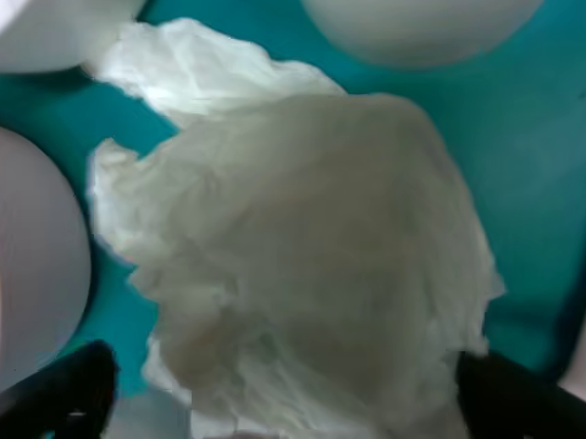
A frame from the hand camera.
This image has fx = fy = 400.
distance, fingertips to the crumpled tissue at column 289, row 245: 1.4 in
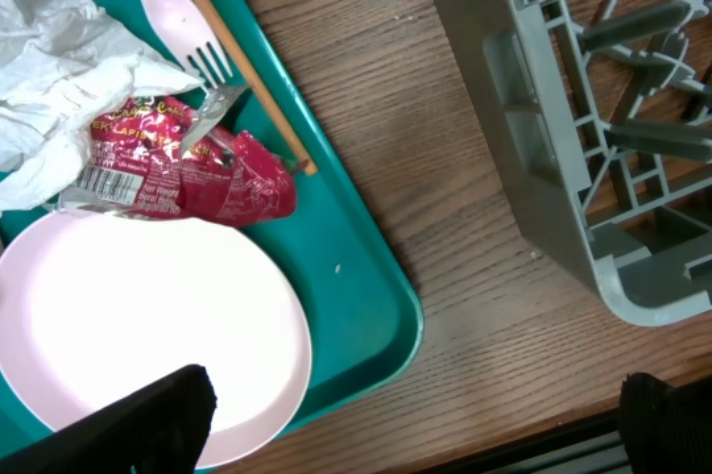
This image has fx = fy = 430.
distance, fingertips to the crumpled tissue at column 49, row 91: 8.6 in
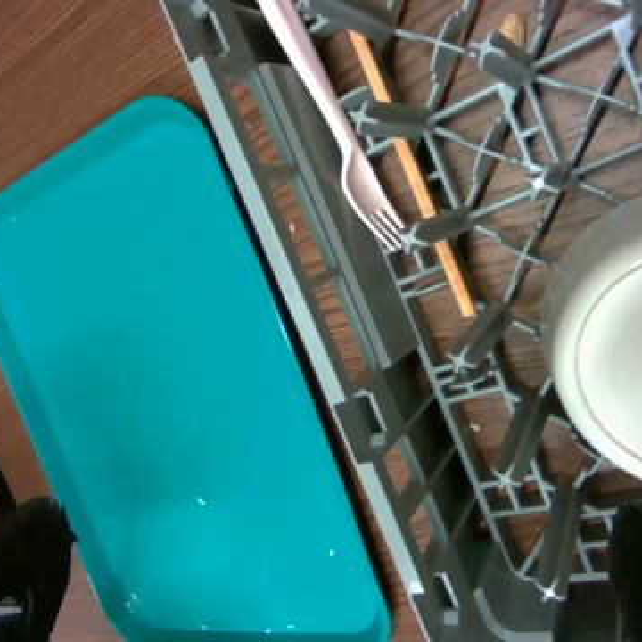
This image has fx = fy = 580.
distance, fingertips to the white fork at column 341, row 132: 9.3 in
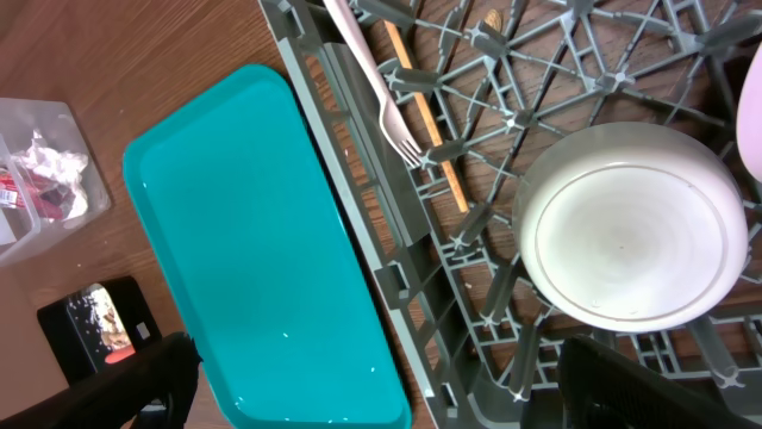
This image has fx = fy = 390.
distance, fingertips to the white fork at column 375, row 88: 9.3 in
